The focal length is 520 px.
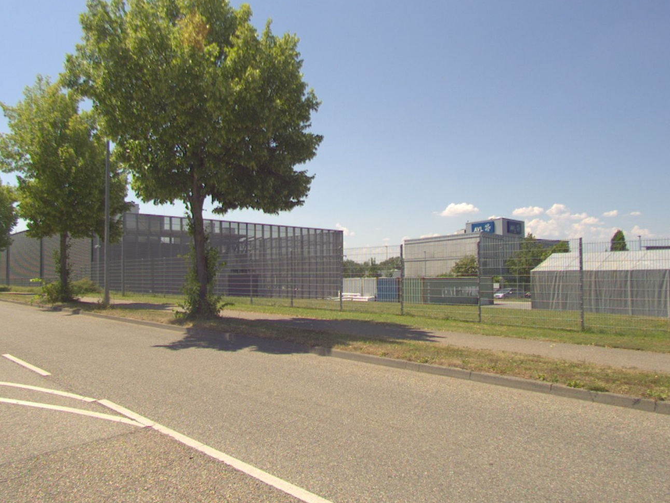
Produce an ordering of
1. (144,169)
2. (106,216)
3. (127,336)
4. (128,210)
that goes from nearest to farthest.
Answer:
(127,336), (144,169), (106,216), (128,210)

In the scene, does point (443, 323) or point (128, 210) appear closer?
point (443, 323)

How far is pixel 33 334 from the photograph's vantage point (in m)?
12.2

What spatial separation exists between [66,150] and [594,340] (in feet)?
59.1

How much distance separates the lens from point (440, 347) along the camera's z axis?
8.89 m

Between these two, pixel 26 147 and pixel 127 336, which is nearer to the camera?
pixel 127 336

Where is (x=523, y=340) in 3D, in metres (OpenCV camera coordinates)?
(3.74, 1.73, 10.73)

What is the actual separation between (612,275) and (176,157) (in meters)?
30.3

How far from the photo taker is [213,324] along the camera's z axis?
1204 centimetres

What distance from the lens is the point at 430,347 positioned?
29.3 ft

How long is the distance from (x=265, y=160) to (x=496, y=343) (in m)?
6.23

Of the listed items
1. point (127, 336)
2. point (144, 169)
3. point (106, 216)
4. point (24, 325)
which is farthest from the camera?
point (106, 216)

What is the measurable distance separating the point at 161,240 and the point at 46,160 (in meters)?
35.1

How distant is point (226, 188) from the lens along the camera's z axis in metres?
12.3

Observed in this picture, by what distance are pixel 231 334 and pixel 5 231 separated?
101 feet

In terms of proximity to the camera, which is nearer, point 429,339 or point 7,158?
point 429,339

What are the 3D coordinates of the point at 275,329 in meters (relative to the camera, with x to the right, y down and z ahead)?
(-1.39, 1.72, 11.78)

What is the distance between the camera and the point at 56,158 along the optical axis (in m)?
19.2

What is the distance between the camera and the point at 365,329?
1268cm

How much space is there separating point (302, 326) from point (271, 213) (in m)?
3.06

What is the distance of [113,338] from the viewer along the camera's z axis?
441 inches

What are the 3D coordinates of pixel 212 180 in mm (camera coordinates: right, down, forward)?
(-3034, -1691, 12563)

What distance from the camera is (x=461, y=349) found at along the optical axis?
8812 mm
